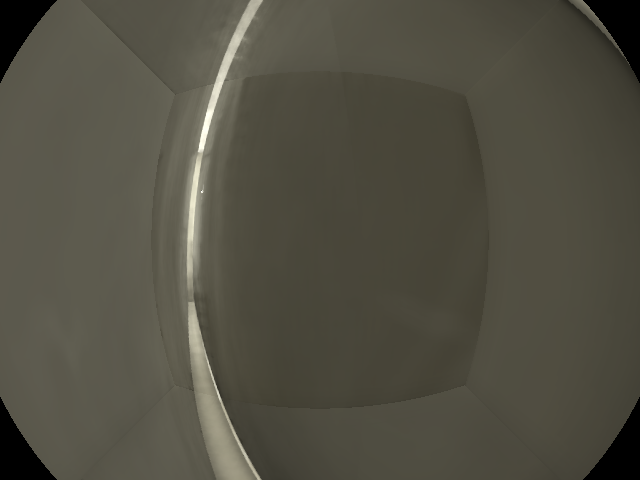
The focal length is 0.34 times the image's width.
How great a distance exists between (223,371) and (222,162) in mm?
446

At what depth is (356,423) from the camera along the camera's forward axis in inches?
2.50

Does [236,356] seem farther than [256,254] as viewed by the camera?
Yes

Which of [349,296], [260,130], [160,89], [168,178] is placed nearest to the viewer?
[349,296]

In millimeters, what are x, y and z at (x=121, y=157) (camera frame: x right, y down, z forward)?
(-109, -45, 76)

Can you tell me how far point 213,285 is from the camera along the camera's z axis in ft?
1.34

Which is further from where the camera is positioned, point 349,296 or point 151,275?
point 151,275

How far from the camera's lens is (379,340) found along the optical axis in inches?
2.39

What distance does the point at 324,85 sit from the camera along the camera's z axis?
9.3 cm

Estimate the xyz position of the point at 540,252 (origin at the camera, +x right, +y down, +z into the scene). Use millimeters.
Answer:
(44, 2, 26)

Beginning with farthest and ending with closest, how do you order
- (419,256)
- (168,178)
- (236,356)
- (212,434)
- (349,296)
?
(212,434) → (168,178) → (236,356) → (349,296) → (419,256)

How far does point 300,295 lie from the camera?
10.2 cm

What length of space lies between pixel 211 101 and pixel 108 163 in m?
3.08

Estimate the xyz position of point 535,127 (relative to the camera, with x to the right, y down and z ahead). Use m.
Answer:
(0.047, -0.024, 0.025)

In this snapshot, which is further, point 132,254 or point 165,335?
point 165,335

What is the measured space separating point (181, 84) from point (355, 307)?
0.30m

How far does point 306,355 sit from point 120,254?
0.13m

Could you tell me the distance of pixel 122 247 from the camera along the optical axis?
9.6 centimetres

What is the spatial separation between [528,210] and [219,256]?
1.211 feet

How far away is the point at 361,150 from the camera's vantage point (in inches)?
2.80

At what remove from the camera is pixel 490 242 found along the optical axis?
36 mm

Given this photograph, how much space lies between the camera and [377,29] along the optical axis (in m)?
0.06

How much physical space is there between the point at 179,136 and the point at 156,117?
0.24 m
